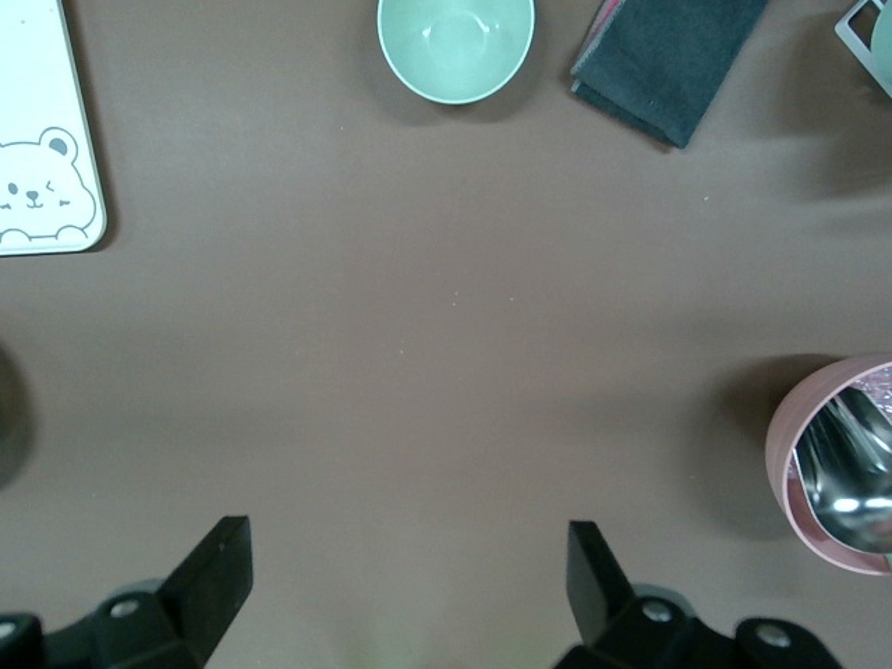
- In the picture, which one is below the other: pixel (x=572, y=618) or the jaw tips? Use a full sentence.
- In the picture, pixel (x=572, y=618) is below the jaw tips.
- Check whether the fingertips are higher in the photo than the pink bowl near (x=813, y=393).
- No.
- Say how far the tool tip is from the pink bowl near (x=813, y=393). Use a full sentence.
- The distance separating the pink bowl near (x=813, y=393) from the fingertips is 418 millimetres.
